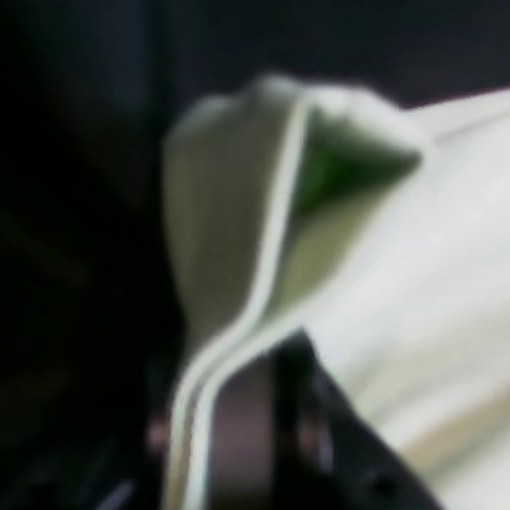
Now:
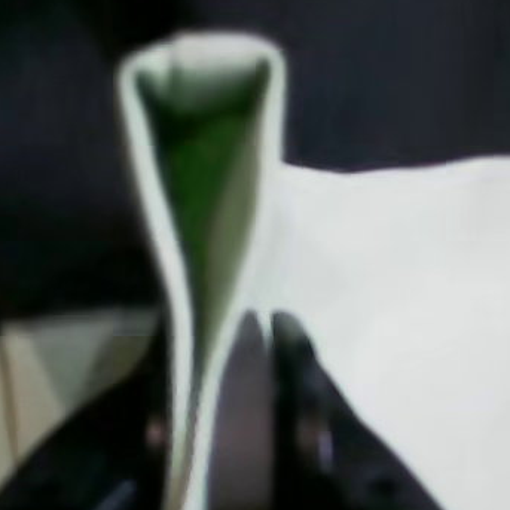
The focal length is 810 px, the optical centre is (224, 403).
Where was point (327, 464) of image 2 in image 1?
on the gripper
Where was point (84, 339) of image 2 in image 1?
out of view
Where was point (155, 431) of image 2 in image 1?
on the gripper
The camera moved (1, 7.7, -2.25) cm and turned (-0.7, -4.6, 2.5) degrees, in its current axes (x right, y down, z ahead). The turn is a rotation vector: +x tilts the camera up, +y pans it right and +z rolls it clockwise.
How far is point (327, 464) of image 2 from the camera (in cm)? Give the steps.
In image 1: it moves with the camera, so can't triangulate
Estimated depth ≈ 8.9 cm
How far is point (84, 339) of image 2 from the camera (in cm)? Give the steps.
In image 1: out of view, so can't triangulate
Estimated depth ≈ 14.8 cm
